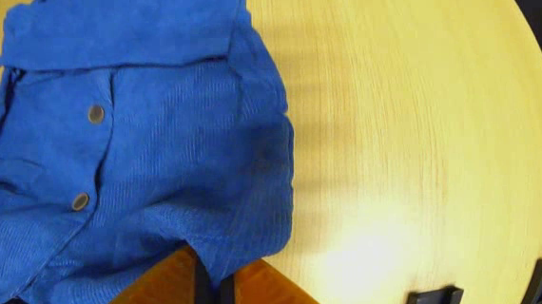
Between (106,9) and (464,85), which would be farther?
(106,9)

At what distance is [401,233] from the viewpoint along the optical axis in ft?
0.800

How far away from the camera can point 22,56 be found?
26.8 centimetres

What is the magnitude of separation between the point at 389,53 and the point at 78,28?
37.5cm

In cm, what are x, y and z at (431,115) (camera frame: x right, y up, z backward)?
(15.8, 3.6, -26.5)

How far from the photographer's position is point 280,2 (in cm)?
30.8

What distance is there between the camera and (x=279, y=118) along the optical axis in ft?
0.860

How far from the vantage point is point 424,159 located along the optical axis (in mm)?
256

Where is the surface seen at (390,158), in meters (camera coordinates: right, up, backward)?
(0.108, -0.008, -0.260)

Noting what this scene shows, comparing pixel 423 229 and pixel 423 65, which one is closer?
pixel 423 229

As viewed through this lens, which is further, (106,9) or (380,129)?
(106,9)

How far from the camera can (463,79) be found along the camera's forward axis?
0.270m

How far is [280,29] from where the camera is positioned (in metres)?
0.299

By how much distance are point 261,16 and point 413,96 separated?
18.7cm

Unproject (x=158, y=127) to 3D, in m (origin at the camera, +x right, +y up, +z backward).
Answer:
(-0.107, 0.026, -0.274)

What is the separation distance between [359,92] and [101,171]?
0.878 feet

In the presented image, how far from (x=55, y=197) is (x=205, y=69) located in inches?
8.78

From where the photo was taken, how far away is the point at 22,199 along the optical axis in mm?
253

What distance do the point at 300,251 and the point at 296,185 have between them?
64mm

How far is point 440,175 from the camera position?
252mm

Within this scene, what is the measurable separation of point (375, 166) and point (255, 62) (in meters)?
0.154
